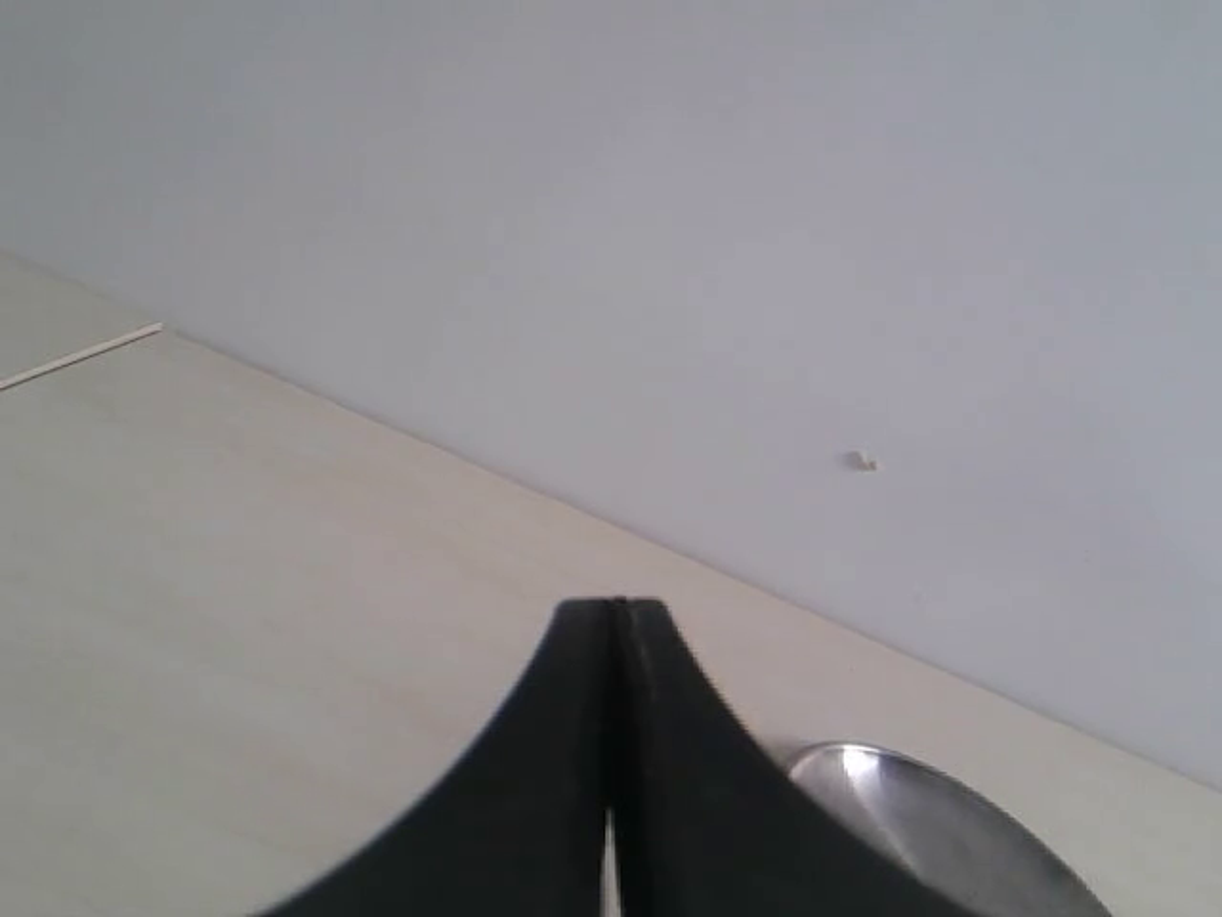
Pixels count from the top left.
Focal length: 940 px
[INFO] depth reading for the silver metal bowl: 21 inches
